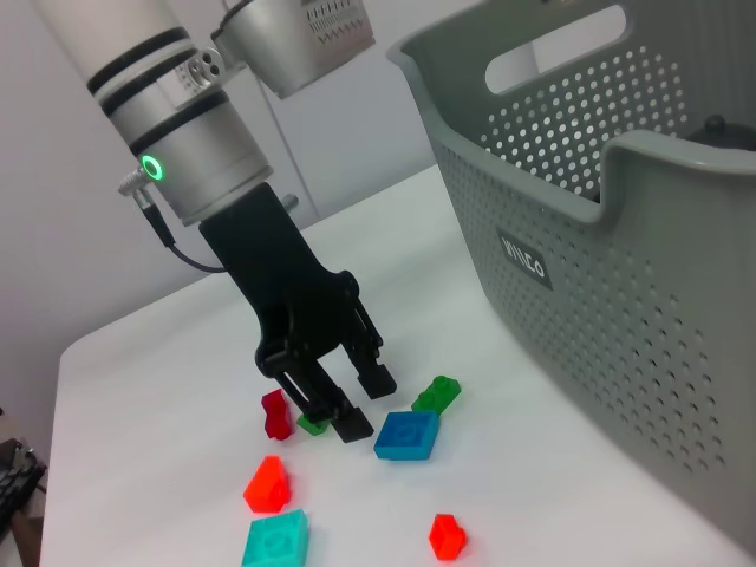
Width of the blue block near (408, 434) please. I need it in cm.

My estimate is 3.4 cm.

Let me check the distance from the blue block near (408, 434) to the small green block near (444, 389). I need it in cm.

Looks like 4.3 cm.

